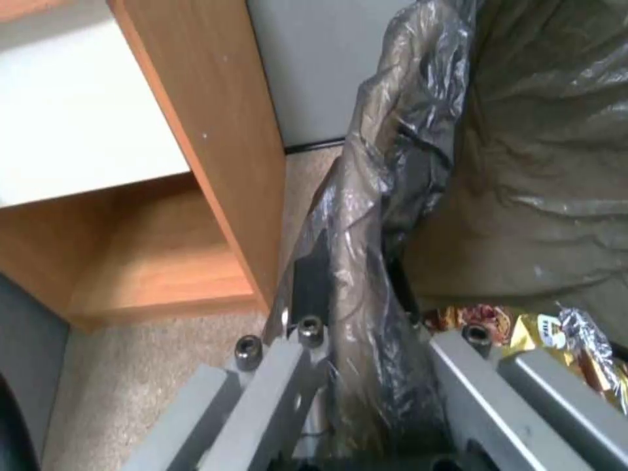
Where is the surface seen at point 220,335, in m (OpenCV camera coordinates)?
(-0.174, 0.136, 0.599)

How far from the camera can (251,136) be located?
52.5 cm

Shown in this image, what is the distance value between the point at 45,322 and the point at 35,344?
3.7cm

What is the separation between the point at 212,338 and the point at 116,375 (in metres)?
0.190

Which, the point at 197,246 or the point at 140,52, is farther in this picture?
the point at 197,246

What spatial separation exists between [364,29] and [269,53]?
6.76 inches

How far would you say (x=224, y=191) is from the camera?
415 mm

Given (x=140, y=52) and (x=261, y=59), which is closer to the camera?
(x=140, y=52)

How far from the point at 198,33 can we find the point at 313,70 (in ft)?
0.887

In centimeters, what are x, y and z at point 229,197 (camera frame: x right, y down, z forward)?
(-11.2, -4.2, 42.7)

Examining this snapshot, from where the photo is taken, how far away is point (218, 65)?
0.418m

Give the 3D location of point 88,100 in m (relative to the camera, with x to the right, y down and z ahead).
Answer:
(-0.223, -0.103, 0.314)

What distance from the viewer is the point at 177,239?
632mm

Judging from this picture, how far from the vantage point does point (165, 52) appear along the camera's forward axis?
1.015 ft

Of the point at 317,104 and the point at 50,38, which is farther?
the point at 317,104

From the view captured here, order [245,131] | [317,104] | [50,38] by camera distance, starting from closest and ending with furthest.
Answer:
[50,38], [245,131], [317,104]

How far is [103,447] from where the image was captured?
0.544 m

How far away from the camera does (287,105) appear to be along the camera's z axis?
0.654 meters

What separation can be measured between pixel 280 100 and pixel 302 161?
12.7 cm

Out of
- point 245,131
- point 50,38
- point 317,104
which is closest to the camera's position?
point 50,38

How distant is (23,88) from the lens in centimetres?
30.4

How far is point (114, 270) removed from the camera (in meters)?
0.625

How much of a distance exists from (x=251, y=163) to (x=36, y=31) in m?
0.286
